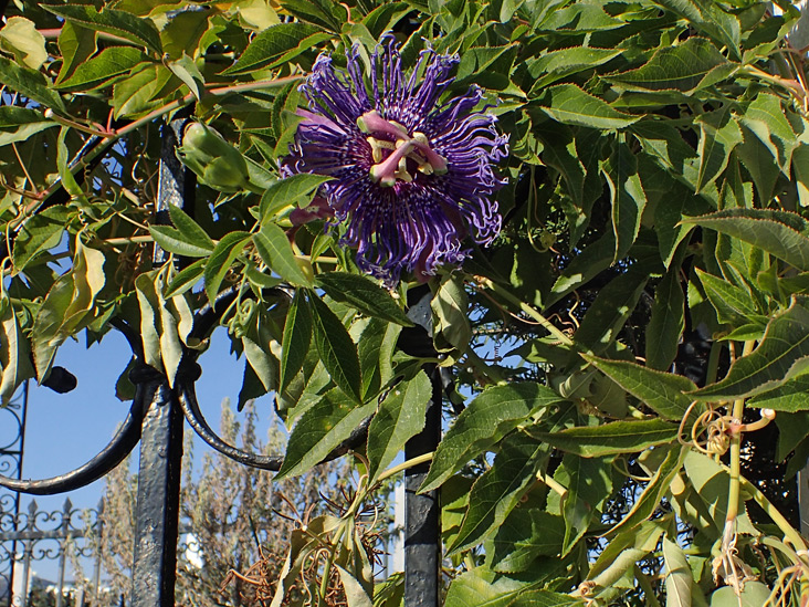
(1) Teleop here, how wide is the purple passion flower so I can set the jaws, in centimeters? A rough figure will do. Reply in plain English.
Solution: It measures about 10 centimetres.
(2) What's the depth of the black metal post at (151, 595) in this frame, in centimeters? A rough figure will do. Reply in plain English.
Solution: Its depth is about 62 centimetres.
